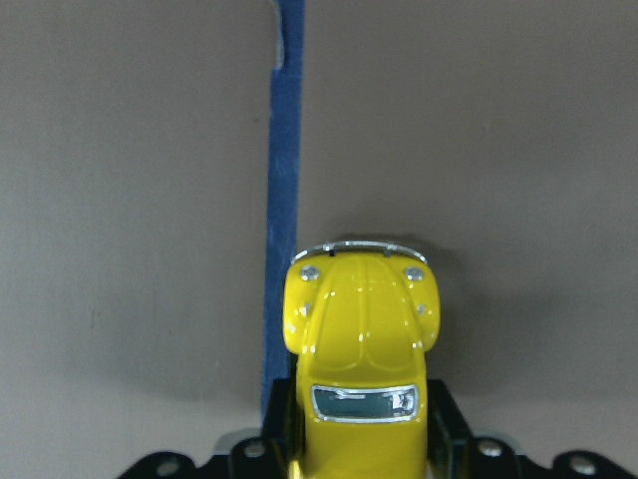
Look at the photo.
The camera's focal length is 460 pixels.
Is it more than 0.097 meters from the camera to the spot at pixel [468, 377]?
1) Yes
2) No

1) Yes

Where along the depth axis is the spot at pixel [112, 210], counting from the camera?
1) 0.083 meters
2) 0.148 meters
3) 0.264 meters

2) 0.148 meters

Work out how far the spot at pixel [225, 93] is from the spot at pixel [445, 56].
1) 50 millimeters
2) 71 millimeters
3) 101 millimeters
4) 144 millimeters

2) 71 millimeters

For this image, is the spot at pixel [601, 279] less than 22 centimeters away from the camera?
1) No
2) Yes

2) Yes

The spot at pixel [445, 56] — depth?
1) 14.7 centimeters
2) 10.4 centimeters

1) 14.7 centimeters

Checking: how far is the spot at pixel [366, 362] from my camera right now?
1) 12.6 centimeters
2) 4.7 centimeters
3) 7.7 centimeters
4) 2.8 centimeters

1) 12.6 centimeters

